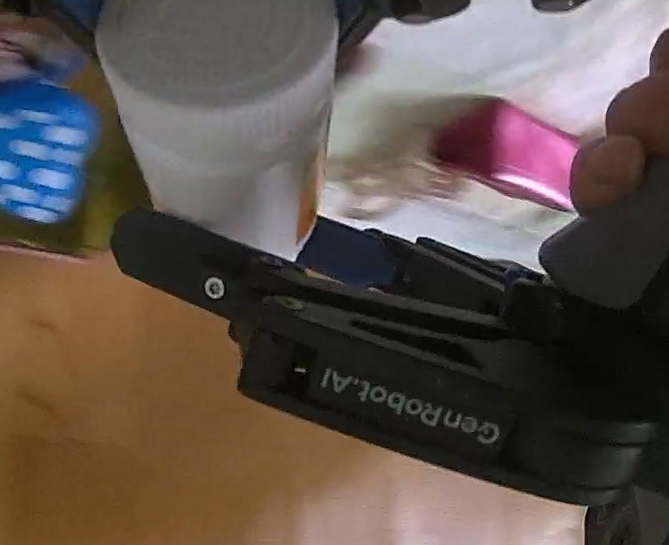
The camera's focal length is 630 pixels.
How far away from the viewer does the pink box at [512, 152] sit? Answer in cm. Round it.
About 38 centimetres from the camera.
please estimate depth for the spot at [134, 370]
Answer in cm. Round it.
I'd say 46 centimetres.
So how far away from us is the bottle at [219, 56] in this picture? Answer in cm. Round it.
Looks like 10 centimetres.
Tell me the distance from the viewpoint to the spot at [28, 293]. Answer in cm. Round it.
It's 43 centimetres away.
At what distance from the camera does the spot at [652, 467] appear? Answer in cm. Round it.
That's 11 centimetres.
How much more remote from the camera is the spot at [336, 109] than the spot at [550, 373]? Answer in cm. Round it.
Looks like 27 centimetres.
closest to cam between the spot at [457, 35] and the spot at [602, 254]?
The spot at [602, 254] is nearer.
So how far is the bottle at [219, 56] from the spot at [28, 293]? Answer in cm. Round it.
approx 39 centimetres
